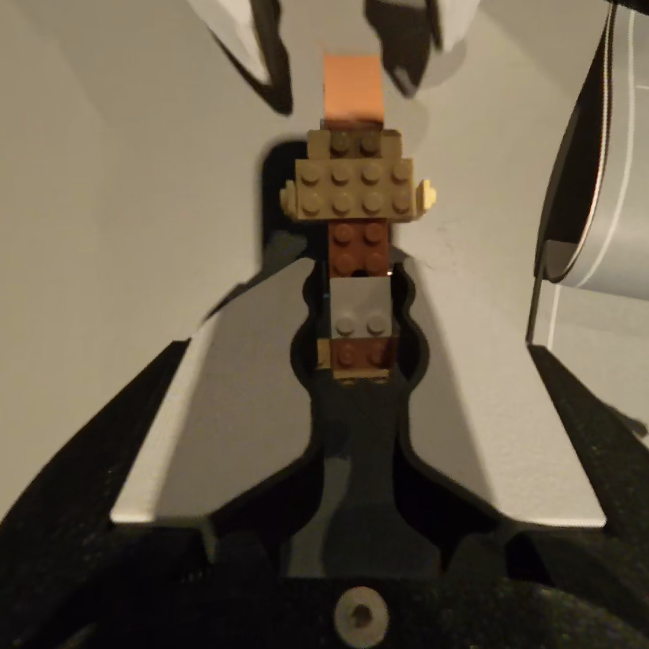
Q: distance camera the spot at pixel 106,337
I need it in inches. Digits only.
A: 6.8
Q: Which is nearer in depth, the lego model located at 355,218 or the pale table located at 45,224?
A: lego model
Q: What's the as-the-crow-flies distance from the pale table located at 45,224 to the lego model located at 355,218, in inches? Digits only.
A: 4.7
